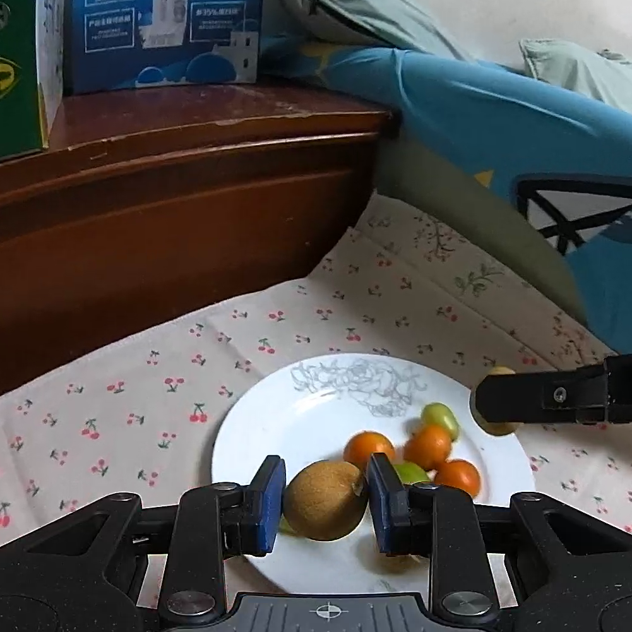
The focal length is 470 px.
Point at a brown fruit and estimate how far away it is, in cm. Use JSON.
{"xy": [327, 495], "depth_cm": 13.2}
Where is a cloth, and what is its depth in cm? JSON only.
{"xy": [131, 416], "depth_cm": 30.3}
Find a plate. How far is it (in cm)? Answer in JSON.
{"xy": [302, 413], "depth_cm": 32.1}
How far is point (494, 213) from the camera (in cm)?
35.0
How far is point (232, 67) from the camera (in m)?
0.47
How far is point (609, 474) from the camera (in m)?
0.30
